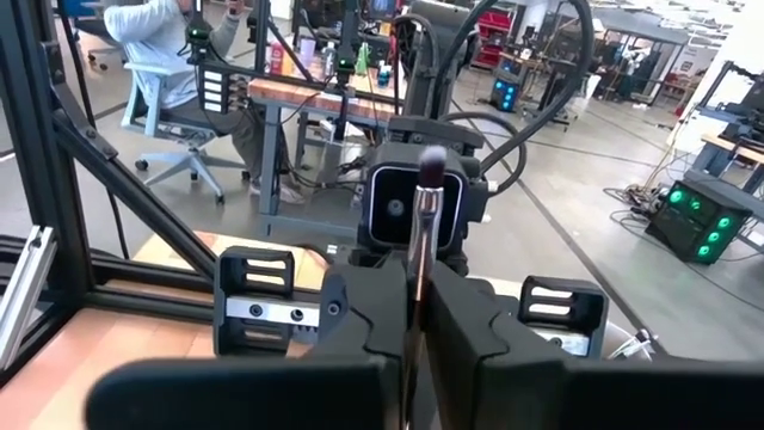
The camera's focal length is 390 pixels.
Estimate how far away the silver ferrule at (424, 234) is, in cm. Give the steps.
True size ~ 2.7 cm
Edge pixels: (418, 300), (429, 188)
Size in the image = sqrt((429 - 418)**2 + (300 - 188)**2) = 113 px
Distance from the camera = focal length * true size / size in the image = 390 * 2.7 / 113 = 9.3 cm
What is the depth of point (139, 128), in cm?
170.8
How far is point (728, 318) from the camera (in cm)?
227.5
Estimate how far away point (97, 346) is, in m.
0.417
